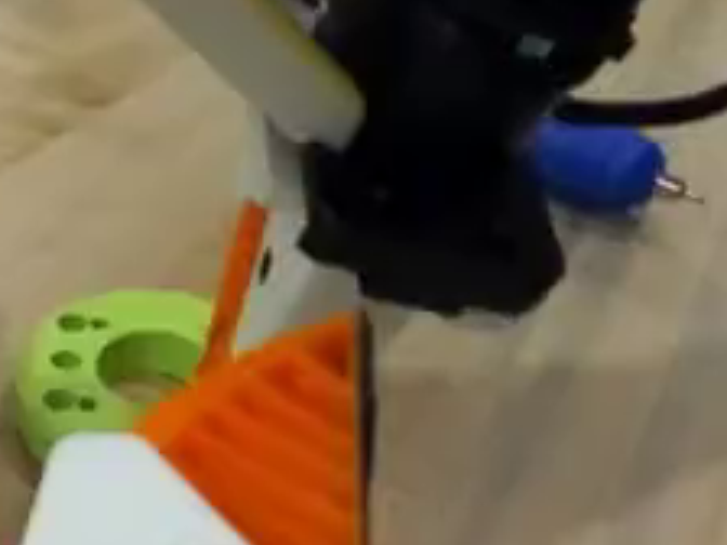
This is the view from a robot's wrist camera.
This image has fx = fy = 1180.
How far from the camera would you say the spot at (186, 209) is? Roughly is fine. Somewhere near 51 cm.
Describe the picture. A blurry close-up shows orange, white and black gripper parts above a light wooden surface, with a green ring-shaped object with small holes on the left and a blue object with a thin metal tip on the right.
Which is closer to the camera if you compare the spot at (183, 446) and the spot at pixel (108, 358)? The spot at (183, 446) is closer to the camera.
Tell me the depth offset from the spot at (111, 400) to the spot at (705, 449). Roughly is fine. 7 cm farther.
Could you work out the distance between the spot at pixel (108, 358) and the spot at (550, 484)? Roughly is fine. I get 16 cm.
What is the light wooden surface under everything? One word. Table
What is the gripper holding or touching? It's not clear that it is holding anything, though its orange part overlaps the green ring in view.
